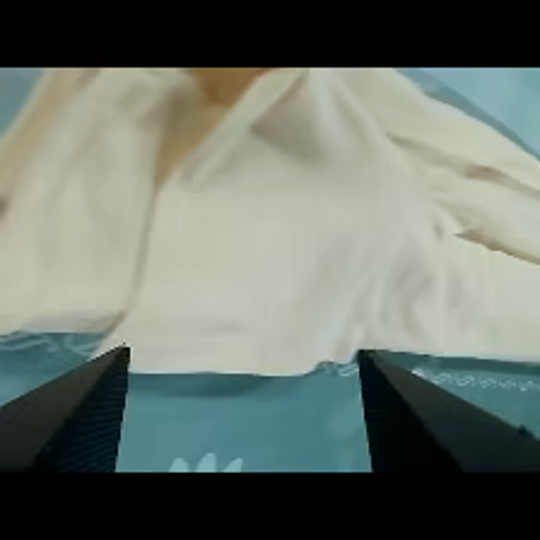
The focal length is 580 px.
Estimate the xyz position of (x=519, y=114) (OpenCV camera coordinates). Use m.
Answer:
(0.193, -0.119, 0.418)

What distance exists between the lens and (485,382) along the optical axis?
47.0cm

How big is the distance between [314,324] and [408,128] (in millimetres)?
131

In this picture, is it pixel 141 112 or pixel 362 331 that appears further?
pixel 362 331

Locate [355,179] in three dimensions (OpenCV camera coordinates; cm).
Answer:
(6.0, -5.8, 33.5)

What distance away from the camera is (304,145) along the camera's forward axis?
307 mm

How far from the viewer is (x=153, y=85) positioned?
0.827 feet

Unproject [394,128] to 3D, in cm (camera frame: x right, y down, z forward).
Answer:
(8.4, -8.9, 34.3)

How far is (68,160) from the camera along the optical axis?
0.782 feet

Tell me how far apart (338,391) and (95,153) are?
0.698 feet

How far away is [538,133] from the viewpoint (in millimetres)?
436

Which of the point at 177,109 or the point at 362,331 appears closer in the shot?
the point at 177,109

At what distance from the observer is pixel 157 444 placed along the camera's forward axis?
11.54 inches

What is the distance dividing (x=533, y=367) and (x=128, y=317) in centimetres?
39.6

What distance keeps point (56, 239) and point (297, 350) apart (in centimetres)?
15.6

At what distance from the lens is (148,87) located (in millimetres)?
251

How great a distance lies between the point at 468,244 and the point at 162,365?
24.7 centimetres

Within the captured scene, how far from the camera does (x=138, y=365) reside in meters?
0.278

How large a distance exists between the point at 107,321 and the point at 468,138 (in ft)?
0.881

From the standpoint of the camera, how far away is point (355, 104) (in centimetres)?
32.1

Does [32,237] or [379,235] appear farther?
[379,235]
